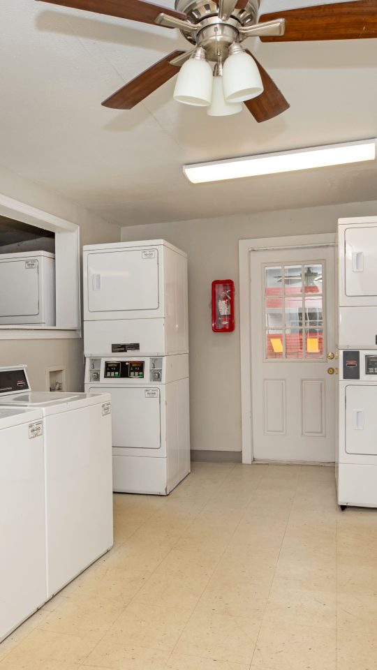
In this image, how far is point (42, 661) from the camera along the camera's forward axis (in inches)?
77.9

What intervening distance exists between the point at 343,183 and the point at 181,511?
110 inches

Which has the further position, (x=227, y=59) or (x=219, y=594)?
(x=219, y=594)

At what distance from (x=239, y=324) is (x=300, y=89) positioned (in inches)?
106

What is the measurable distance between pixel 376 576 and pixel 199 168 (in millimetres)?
2716

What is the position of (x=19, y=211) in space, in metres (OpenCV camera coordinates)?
(-1.20, -0.89, 3.62)

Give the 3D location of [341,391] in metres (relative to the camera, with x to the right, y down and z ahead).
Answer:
(1.08, 0.40, 3.60)

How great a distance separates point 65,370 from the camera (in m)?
4.22

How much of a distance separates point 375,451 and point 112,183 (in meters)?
2.75

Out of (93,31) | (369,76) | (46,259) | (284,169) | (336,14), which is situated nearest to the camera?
(336,14)

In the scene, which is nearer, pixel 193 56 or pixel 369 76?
pixel 193 56

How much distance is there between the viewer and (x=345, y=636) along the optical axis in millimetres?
2102

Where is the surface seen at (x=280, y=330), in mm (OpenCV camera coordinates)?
(889, -44, 4902)

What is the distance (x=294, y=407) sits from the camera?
4.83 metres

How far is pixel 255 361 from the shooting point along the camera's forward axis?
494 centimetres

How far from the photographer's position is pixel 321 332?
4793 mm

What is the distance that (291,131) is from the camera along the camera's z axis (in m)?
3.00

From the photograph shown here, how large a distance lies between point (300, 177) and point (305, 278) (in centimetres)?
123

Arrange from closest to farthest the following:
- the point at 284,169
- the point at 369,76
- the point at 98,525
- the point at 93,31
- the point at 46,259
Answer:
the point at 93,31, the point at 369,76, the point at 98,525, the point at 284,169, the point at 46,259

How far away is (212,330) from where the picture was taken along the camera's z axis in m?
5.00

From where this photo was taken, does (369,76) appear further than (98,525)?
No

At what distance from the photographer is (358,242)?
3520 millimetres

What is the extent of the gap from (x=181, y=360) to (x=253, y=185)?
5.21ft
